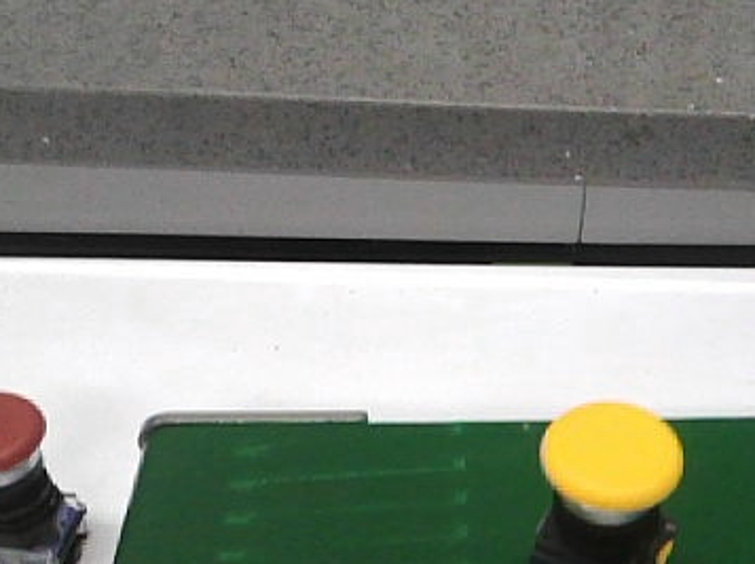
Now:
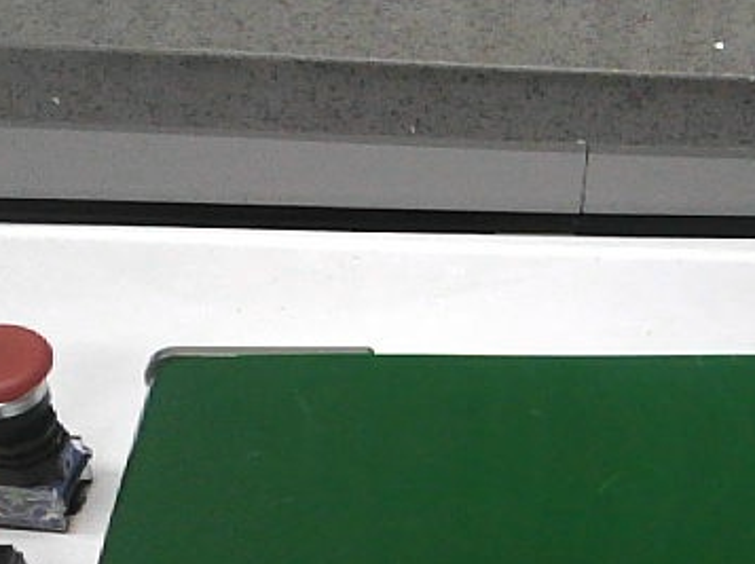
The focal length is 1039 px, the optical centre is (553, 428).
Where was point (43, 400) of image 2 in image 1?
[36, 466]
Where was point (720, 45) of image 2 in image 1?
[719, 79]
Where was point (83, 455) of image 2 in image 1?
[78, 511]
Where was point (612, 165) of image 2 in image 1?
[610, 199]
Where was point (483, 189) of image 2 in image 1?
[480, 222]
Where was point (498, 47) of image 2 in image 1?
[494, 83]
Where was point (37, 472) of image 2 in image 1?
[31, 534]
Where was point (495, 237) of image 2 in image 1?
[493, 270]
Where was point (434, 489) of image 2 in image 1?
out of view
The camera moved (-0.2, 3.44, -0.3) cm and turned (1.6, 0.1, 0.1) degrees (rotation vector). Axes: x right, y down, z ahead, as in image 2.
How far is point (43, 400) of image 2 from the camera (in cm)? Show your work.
In image 1: (36, 466)
Lens distortion: small
With the camera's turn undone = (36, 466) rotated by (-1.6, -0.1, -0.1) degrees = (33, 496)
Disparity in y = 496 - 400 = 96 px
Pixels from centre = 496 - 428 = 68 px
Depth = (focal length * move down - pixels from centre * move ahead) / disparity = (1039 * 3.44 - 68 * (-0.3)) / 96 = (3574.16 - (-20.4)) / 96 = 3594.56 / 96 = 37.4 cm
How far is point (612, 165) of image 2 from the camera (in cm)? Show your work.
In image 1: (610, 199)
Lens distortion: small
With the camera's turn undone = (610, 199) rotated by (-1.6, -0.1, -0.1) degrees = (607, 229)
Disparity in y = 229 - 165 = 64 px
Pixels from centre = 229 - 428 = -199 px
Depth = (focal length * move down - pixels from centre * move ahead) / disparity = (1039 * 3.44 - (-199) * (-0.3)) / 64 = (3574.16 - 59.7) / 64 = 3514.46 / 64 = 54.9 cm
